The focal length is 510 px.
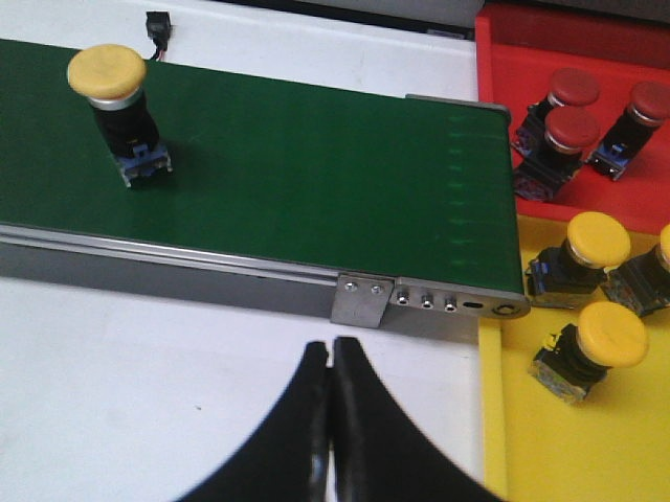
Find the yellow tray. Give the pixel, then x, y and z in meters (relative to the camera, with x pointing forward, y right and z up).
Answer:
(523, 439), at (0.321, 0.119, -0.124)

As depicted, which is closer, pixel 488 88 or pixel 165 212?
pixel 165 212

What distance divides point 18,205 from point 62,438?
138 mm

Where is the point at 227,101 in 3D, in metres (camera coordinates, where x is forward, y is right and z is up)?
(0.358, -0.072, 0.095)

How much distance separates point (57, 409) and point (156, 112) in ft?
0.644

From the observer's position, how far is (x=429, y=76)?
1.618 ft

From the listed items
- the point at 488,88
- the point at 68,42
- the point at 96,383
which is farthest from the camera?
the point at 68,42

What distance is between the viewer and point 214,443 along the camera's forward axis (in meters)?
0.308

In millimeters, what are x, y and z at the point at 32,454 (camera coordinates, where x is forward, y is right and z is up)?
(298, -171, -124)

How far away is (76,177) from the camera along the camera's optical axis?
314mm

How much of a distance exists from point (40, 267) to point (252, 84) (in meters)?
0.186

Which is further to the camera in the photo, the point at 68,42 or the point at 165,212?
the point at 68,42

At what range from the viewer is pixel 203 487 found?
0.208 feet

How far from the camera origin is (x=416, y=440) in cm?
7.4

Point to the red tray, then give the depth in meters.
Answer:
[503,64], 0.512 meters

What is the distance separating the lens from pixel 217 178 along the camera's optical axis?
323 mm

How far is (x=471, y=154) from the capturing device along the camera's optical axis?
35.1 cm

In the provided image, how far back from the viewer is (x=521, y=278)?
0.305 meters

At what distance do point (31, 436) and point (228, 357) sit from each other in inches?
4.68
